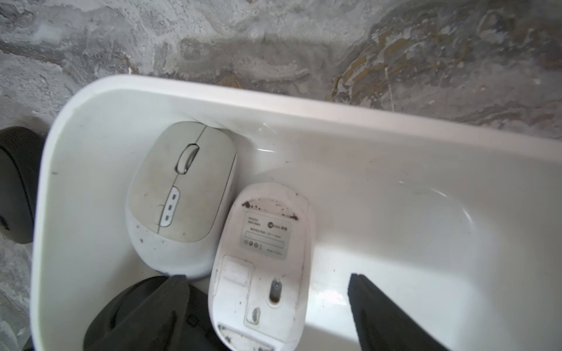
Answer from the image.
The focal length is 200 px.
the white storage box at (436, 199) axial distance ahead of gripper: 3.9 centimetres
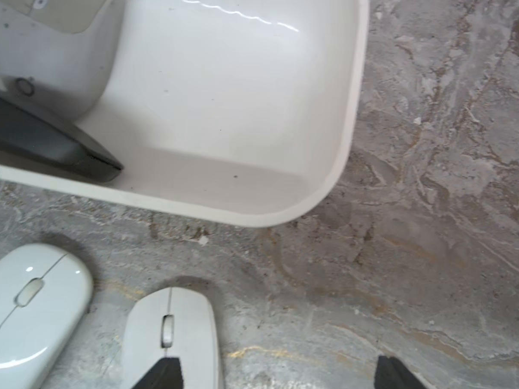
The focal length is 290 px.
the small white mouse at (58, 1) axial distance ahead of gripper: 14.9 centimetres
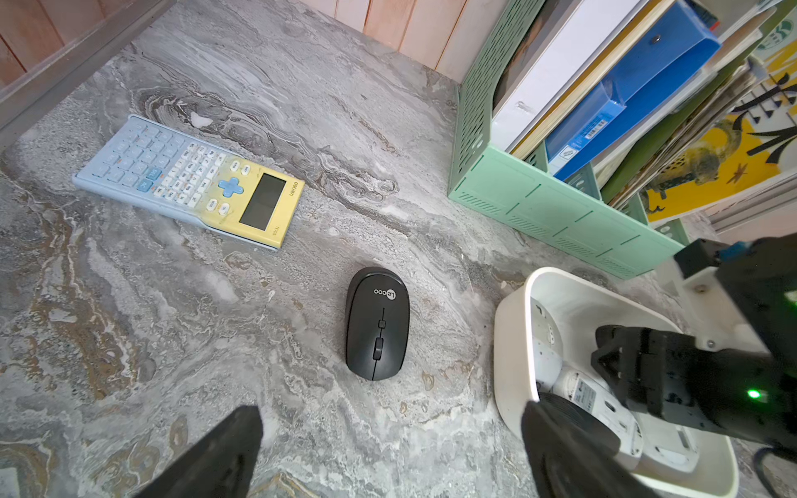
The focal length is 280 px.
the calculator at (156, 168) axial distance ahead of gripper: 18.4 centimetres
